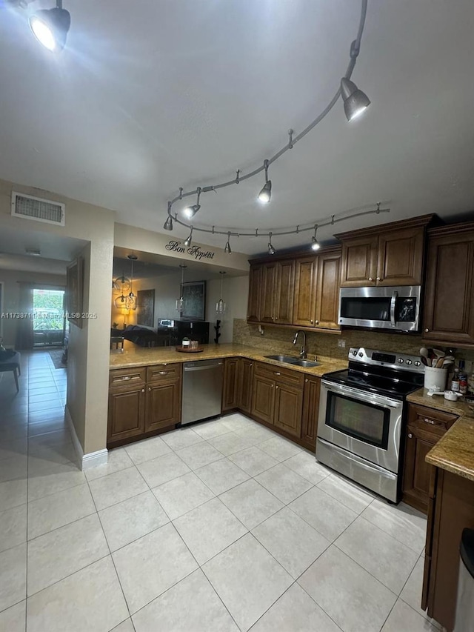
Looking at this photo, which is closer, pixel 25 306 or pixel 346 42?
pixel 346 42

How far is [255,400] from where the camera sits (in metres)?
3.56

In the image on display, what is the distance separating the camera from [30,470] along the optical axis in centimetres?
237

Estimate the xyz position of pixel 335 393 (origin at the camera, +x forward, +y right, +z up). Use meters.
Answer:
(2.58, 0.98, -0.77)

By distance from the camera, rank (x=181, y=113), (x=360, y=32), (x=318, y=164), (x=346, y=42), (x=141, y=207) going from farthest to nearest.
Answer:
(x=141, y=207) → (x=318, y=164) → (x=181, y=113) → (x=346, y=42) → (x=360, y=32)

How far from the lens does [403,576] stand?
5.15 feet

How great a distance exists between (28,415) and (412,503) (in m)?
4.44

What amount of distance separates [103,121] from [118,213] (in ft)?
4.34

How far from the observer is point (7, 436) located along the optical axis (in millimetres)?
2914

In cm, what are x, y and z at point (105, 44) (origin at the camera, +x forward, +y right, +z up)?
(92, -47, 97)

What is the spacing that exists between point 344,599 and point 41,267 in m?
6.58

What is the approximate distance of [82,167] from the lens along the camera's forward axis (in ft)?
5.73

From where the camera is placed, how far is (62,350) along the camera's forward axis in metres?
7.19

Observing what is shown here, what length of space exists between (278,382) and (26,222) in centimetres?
297

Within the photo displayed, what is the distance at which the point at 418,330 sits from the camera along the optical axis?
233 centimetres

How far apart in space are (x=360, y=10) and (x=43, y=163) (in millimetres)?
1912

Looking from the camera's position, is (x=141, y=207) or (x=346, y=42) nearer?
(x=346, y=42)

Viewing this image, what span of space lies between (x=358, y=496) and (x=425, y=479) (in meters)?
0.56

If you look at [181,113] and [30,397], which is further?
[30,397]

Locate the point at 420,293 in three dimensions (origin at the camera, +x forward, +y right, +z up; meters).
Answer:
(2.29, 1.63, 0.20)

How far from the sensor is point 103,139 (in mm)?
1439

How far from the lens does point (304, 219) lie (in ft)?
8.43

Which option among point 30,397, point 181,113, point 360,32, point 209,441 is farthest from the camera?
point 30,397
